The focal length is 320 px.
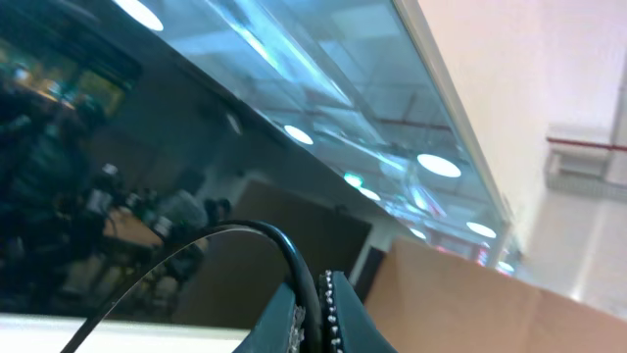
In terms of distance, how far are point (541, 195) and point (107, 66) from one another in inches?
143.64

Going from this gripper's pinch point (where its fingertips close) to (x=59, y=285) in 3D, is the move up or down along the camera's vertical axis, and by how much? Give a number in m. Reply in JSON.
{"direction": "down", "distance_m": 0.129}

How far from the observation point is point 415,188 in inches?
91.26

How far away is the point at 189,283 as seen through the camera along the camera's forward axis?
0.62 m

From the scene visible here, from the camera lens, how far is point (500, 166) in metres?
1.78

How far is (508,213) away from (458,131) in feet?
4.13

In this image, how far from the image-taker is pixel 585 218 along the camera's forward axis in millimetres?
2867

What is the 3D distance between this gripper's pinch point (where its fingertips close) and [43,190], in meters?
0.52

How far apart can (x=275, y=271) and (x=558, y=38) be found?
85.33 inches

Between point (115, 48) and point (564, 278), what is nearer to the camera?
point (115, 48)

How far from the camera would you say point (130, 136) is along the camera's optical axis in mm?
518

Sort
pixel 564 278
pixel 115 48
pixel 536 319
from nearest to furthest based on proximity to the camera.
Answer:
pixel 115 48
pixel 536 319
pixel 564 278

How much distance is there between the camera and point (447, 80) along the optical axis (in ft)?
3.49

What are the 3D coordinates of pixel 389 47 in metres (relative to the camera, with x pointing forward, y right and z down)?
(1.031, 0.239, -0.420)

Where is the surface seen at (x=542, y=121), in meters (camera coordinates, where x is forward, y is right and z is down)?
(2.298, 1.650, -0.406)

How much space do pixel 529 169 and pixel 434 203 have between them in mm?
741

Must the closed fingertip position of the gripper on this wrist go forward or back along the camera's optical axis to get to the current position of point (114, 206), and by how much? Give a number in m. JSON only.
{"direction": "forward", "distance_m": 0.417}

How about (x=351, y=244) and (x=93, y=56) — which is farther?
(x=351, y=244)

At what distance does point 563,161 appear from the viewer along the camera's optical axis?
2.90 m

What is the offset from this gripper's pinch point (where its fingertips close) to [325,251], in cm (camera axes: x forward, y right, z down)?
(80.9, 2.9, 17.8)

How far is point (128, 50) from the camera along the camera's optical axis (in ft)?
1.64

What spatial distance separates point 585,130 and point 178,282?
3174mm

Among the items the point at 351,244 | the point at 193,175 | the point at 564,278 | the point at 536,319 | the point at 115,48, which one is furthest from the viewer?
the point at 564,278

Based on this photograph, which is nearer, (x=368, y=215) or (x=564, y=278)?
(x=368, y=215)

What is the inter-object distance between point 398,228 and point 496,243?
1.76m

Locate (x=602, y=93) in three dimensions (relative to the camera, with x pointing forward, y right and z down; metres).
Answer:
(2.178, 1.978, -0.574)

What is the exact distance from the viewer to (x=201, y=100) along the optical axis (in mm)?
591
